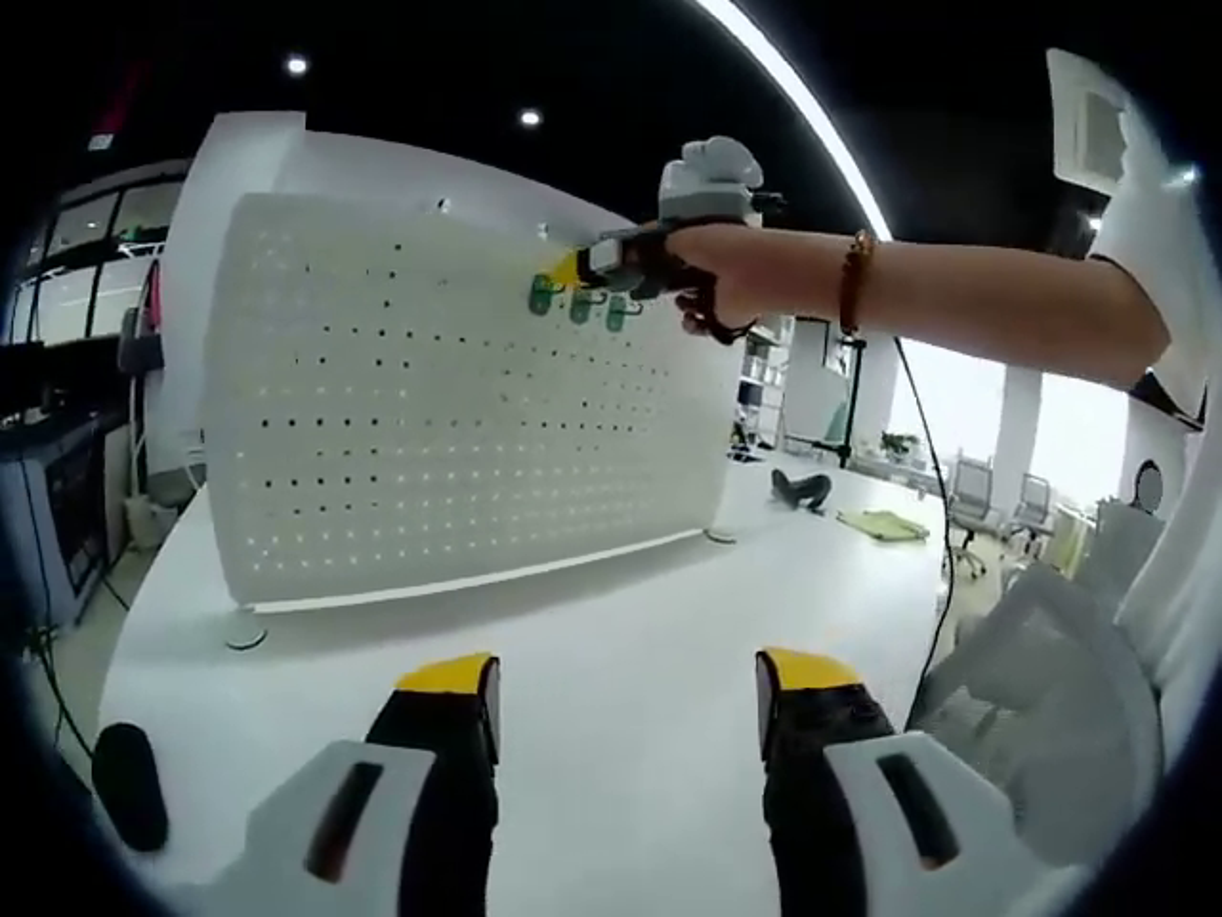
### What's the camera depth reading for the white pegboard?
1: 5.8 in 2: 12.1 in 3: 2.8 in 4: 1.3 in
2

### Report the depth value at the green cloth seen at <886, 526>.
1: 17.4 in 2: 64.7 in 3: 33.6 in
3

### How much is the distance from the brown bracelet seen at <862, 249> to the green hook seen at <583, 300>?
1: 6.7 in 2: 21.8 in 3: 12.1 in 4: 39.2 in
3

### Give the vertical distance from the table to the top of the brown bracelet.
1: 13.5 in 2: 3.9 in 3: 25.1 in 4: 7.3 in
1

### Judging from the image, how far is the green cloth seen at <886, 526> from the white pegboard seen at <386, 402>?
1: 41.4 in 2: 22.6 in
1

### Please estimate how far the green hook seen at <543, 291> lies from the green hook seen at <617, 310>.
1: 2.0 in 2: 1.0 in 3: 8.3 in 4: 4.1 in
4

